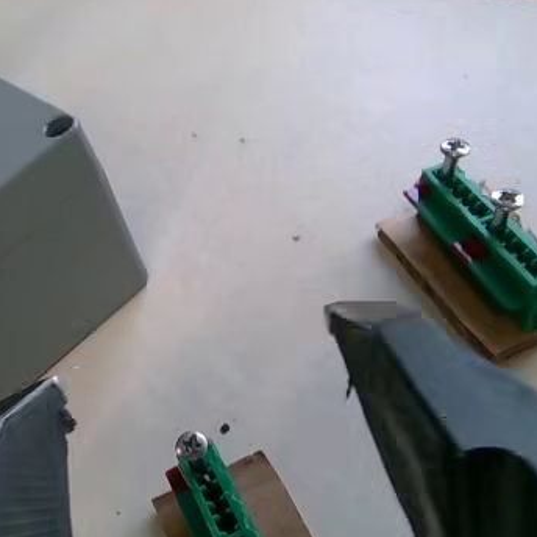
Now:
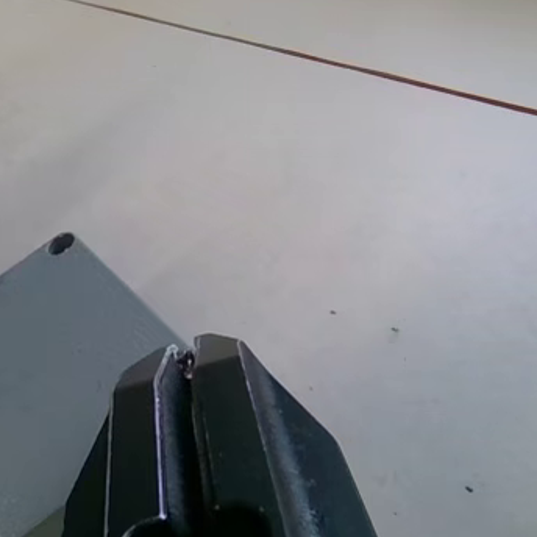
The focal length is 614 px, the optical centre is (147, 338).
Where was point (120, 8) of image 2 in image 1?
out of view
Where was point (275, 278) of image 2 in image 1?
[190, 88]
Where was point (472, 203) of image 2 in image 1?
[356, 21]
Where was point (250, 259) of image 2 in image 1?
[168, 76]
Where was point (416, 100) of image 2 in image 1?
out of view
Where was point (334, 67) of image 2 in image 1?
out of view
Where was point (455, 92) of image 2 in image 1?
out of view
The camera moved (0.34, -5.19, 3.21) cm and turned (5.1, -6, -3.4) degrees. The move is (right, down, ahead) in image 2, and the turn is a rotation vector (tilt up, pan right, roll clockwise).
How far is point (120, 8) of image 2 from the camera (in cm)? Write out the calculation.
Same point in image 1: out of view, so can't triangulate
Estimated depth ~ 40.0 cm
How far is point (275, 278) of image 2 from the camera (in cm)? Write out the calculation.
Same point in image 1: (190, 88)
Lens distortion: small
Corrected for the turn = (190, 88) rotated by (-5.1, 6, 3.4) degrees = (266, 151)
Shift in y = 151 - 278 = -127 px
Pixels from centre = 151 - 338 = -187 px
Depth = (focal length * move down - pixels from centre * move ahead) / shift = (614 * (-5.19) - (-187) * 3.21) / (-127) = (-3186.66 - (-600.27)) / (-127) = -2586.39 / (-127) = 20.4 cm
